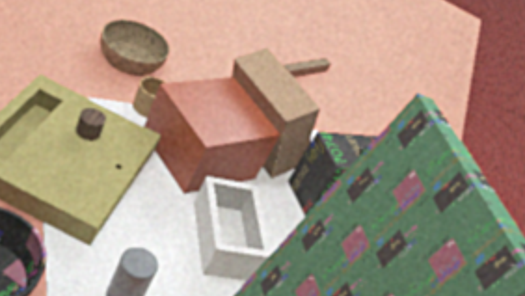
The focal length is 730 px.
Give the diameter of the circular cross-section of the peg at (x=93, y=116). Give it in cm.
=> 2.3 cm
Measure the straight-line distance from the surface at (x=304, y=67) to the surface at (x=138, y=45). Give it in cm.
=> 20.6 cm
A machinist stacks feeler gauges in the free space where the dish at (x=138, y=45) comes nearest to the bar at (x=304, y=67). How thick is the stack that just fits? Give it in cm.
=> 15.2 cm
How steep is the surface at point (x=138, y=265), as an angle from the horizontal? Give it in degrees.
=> 1°
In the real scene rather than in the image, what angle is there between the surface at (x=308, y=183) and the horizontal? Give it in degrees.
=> 90°
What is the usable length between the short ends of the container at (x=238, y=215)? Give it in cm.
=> 6.9 cm
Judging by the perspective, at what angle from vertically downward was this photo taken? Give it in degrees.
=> 54°
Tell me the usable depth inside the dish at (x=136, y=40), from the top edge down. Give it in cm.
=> 2.3 cm
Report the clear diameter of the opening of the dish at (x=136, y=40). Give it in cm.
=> 7.1 cm
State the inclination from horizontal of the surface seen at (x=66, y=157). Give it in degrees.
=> 0°
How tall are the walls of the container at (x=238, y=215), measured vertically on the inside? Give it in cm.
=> 2.8 cm
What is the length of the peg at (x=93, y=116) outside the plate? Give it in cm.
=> 1.9 cm
